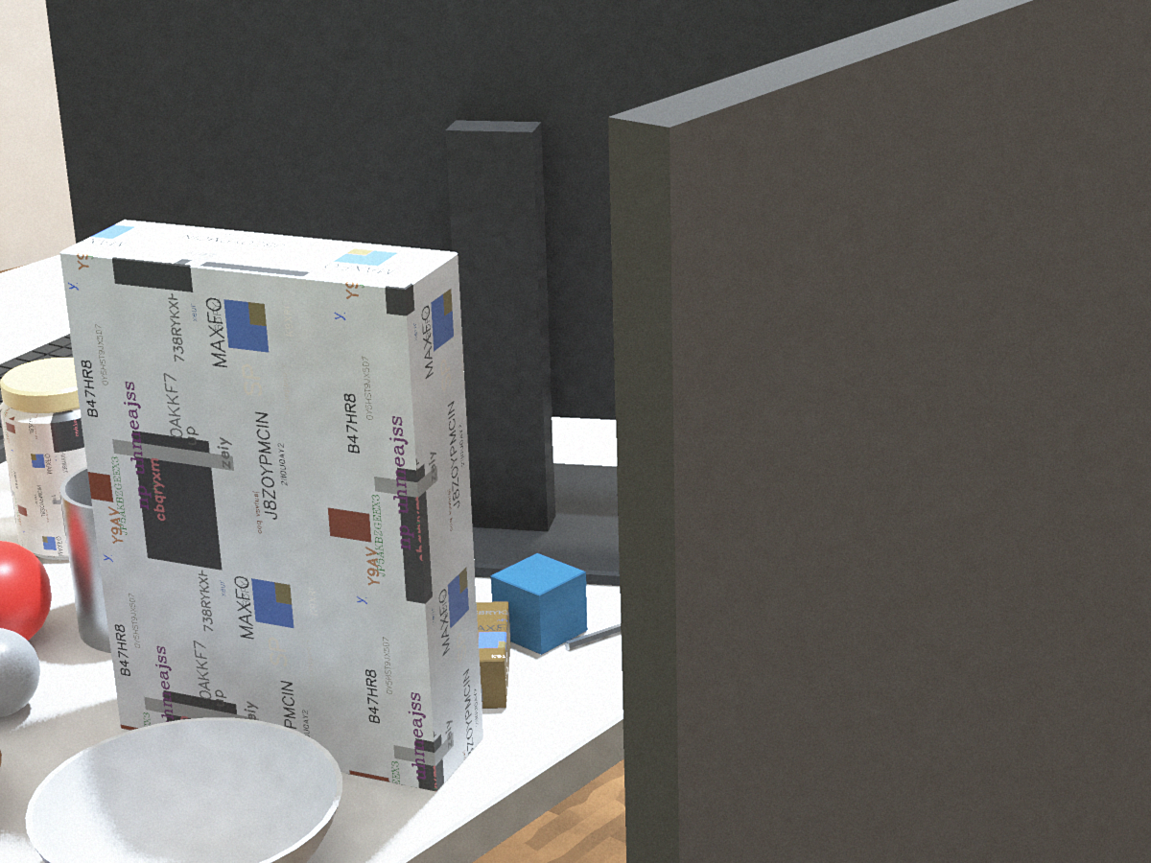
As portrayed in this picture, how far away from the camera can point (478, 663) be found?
45.38 inches

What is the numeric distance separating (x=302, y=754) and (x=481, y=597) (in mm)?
268

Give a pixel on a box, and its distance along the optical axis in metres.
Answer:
(282, 487), 1.087 metres

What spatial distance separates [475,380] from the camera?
136.5 cm

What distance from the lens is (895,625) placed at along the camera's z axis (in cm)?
69.7

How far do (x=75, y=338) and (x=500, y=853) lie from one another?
1.20m

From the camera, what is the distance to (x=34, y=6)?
3971 millimetres

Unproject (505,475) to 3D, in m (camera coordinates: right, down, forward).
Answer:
(-0.046, 0.029, 1.386)

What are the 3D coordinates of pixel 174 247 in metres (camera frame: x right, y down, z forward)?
(-0.206, -0.094, 1.086)

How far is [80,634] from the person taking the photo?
129.8cm

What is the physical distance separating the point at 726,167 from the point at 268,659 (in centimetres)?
63.7

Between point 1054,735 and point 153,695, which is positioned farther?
point 153,695

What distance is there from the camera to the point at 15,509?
4.590ft

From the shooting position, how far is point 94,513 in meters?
1.14

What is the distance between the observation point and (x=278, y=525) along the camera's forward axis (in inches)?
43.20

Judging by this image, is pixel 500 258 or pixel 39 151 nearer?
pixel 500 258

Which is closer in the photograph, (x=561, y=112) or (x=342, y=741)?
(x=342, y=741)

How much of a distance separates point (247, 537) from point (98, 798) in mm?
153
